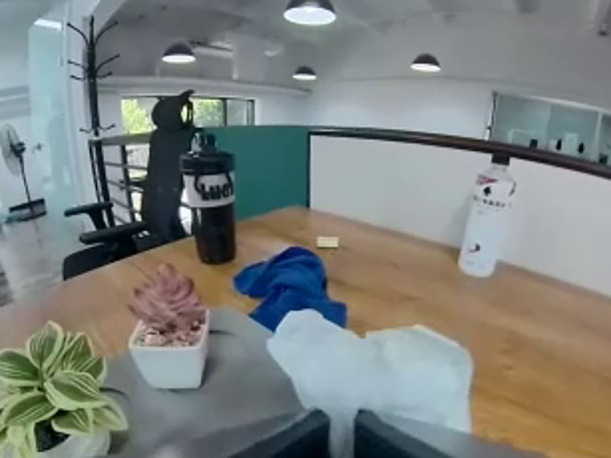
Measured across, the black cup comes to 7.9 centimeters.
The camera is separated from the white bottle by 46.4 centimeters.
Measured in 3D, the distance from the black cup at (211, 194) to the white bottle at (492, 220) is 45.3 centimeters.
